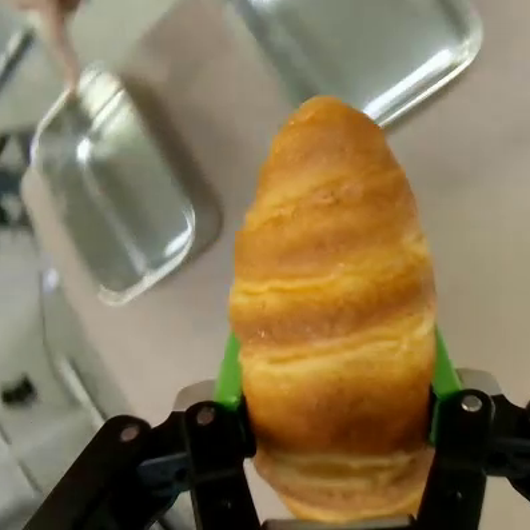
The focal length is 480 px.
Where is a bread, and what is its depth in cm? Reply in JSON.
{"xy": [333, 293], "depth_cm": 10.7}
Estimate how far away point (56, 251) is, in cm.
48.3
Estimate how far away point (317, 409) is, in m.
0.105
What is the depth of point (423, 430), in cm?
10.9
